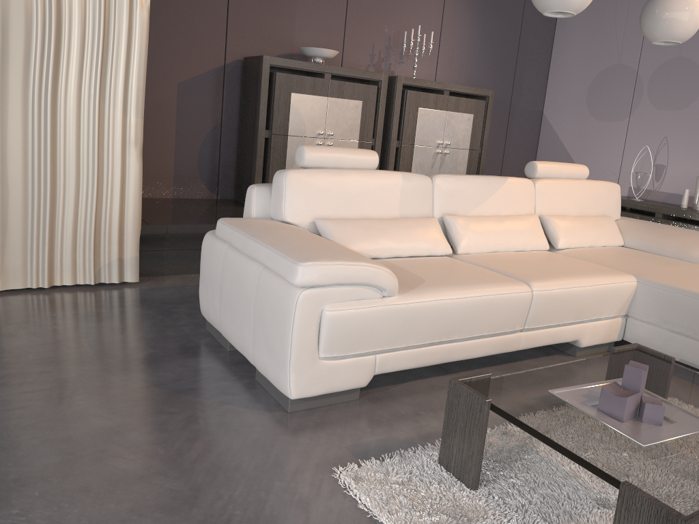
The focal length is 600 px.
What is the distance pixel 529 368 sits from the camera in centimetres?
263

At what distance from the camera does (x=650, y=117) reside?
17.5 ft

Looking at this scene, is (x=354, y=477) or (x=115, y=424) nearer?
(x=354, y=477)

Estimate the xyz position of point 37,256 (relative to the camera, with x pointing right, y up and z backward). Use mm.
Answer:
(-1547, -119, -2995)

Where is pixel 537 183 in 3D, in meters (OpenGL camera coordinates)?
(1.06, 0.28, -3.40)

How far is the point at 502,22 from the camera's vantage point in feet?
19.0

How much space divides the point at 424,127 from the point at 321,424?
137 inches

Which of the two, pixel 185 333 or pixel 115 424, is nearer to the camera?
pixel 115 424

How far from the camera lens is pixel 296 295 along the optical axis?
1.93 meters

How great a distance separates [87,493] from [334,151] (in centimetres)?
172

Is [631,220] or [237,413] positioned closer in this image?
[237,413]

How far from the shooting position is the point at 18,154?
287 cm

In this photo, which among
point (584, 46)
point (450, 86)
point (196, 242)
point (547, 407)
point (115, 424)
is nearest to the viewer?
point (547, 407)

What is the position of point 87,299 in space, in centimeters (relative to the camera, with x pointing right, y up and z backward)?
(-129, -33, -298)

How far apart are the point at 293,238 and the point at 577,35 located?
4.88 meters

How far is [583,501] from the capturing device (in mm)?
1674

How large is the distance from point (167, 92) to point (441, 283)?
9.31 ft

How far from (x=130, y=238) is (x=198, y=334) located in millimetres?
870

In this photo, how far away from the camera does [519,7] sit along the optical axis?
5.87 meters

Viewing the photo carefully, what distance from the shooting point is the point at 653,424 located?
1.58 meters

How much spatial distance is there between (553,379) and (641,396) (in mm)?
265

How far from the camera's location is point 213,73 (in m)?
4.44

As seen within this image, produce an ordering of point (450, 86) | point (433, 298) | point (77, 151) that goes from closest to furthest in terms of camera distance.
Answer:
1. point (433, 298)
2. point (77, 151)
3. point (450, 86)
